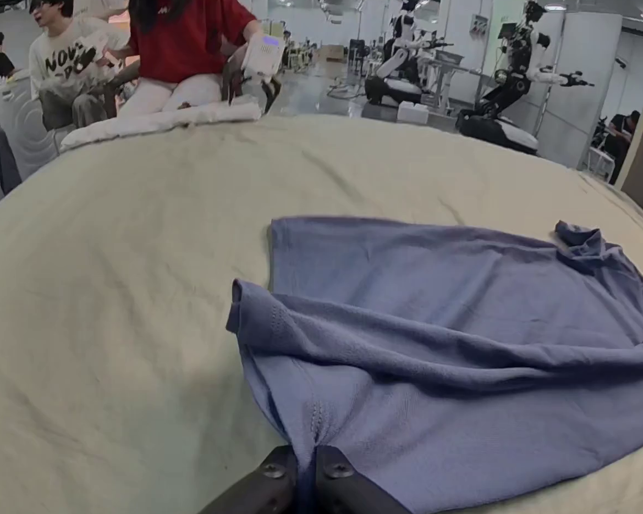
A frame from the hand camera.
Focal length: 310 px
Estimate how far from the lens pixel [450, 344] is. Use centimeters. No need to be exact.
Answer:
Its depth is about 21 centimeters.
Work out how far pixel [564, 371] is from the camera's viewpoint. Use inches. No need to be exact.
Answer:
I'd say 8 inches.
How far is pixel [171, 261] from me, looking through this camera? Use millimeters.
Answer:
Somewhere near 300 millimeters.
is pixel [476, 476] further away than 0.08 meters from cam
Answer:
Yep.
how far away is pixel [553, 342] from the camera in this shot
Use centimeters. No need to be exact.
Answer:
24 centimeters.
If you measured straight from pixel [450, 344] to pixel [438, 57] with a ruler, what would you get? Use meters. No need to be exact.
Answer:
roughly 4.27 meters
